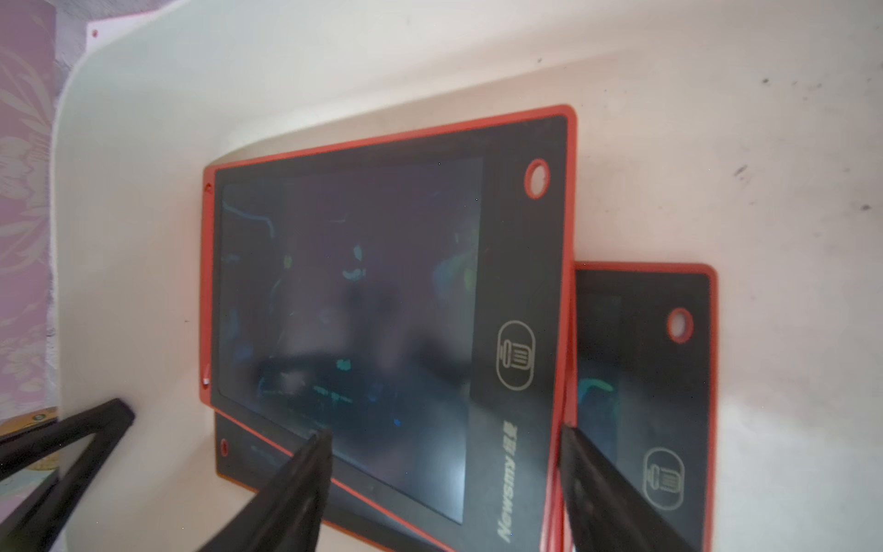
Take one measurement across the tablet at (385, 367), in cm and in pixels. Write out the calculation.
Physical size ≈ 14.6 cm
Opposite edges: (383, 513), (389, 136)
Apparent size = √((389 − 383)² + (513 − 136)²) = 377 px
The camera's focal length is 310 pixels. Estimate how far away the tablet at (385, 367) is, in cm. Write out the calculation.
Depth = focal length × physical size / apparent size = 310 × 14.6 / 377 = 12.0 cm
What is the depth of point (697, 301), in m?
0.10
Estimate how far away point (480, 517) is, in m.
0.11
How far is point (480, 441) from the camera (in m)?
0.11
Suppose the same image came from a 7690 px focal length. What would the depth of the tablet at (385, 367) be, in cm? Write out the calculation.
Depth = focal length × physical size / apparent size = 7690 × 14.6 / 377 = 297.8 cm
